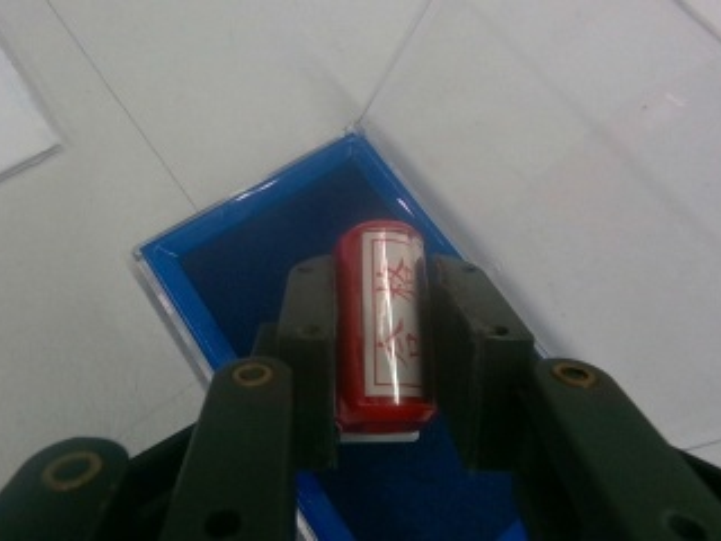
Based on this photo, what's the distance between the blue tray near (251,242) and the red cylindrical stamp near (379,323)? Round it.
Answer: Somewhere around 7 centimetres.
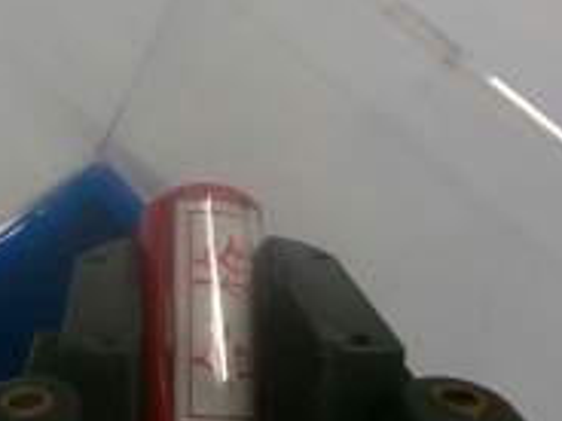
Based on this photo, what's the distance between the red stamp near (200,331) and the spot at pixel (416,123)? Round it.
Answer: Somewhere around 18 centimetres.
